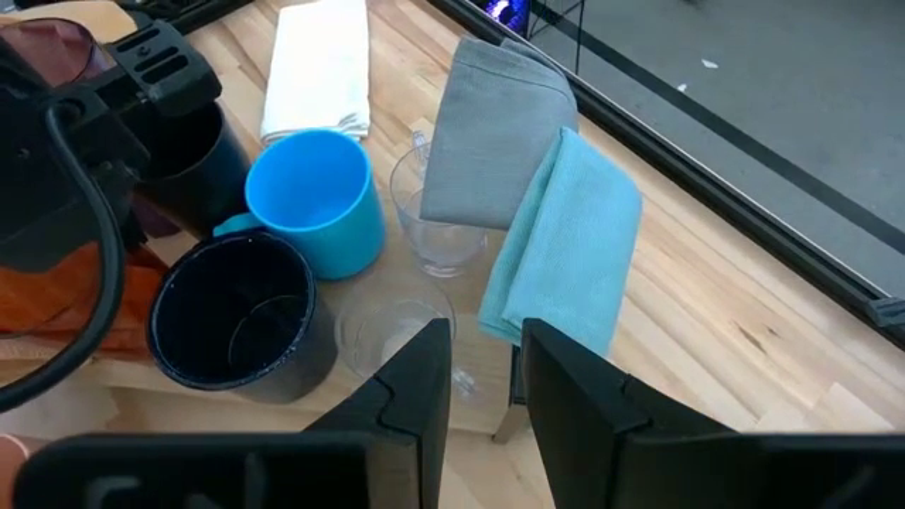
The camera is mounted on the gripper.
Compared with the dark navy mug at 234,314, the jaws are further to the right in the image.
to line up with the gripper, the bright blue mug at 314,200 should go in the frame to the right.
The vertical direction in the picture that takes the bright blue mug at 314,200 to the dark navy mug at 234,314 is down.
